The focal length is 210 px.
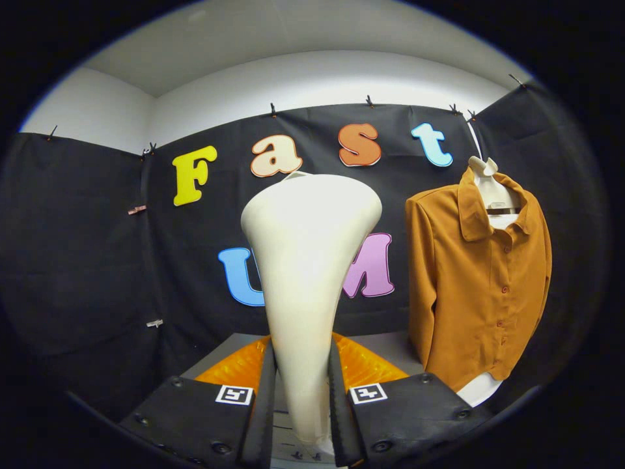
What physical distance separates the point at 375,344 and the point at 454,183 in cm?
90.7

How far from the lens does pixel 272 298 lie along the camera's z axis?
0.114 metres

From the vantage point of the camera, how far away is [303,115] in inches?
35.19

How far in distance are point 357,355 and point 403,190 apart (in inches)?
35.52

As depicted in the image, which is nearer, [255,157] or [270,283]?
[270,283]

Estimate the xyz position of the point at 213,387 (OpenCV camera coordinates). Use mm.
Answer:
(-40, 71, 58)

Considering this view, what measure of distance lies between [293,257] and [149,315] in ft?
4.189

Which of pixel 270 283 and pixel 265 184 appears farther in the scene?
pixel 265 184

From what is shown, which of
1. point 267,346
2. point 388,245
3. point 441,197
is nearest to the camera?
point 267,346

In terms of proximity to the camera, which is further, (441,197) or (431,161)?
(431,161)

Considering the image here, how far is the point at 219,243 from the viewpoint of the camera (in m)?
0.923

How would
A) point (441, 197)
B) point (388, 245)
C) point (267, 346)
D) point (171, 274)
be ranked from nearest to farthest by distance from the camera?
point (267, 346)
point (441, 197)
point (388, 245)
point (171, 274)

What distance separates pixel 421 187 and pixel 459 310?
27.92 inches

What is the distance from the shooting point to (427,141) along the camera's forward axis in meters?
0.860

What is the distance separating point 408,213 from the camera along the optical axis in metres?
0.391

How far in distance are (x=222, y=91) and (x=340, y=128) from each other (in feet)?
2.787

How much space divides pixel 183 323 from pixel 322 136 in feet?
4.447

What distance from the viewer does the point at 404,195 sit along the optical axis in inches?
33.93

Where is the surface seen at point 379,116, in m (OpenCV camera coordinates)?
(0.339, -0.680, 0.877)

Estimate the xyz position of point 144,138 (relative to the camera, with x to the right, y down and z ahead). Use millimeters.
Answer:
(-1175, -811, 1009)

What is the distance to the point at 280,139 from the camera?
90.5 cm

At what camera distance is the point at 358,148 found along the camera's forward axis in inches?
34.74

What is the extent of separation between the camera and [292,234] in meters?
0.118
